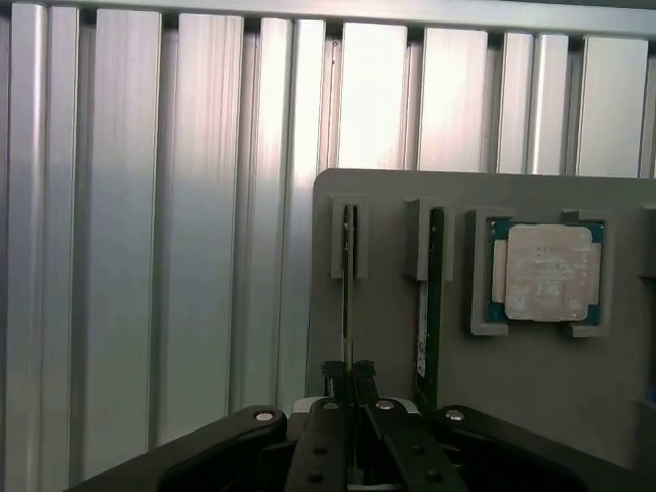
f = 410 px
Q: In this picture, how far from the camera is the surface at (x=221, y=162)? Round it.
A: About 20cm.
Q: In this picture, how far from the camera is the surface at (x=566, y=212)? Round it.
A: About 19cm.
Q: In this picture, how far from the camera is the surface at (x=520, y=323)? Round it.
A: About 19cm.
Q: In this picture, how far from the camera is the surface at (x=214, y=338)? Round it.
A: About 20cm.
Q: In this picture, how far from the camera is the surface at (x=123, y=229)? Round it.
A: About 20cm.
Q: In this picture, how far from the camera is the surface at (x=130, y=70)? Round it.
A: About 20cm.
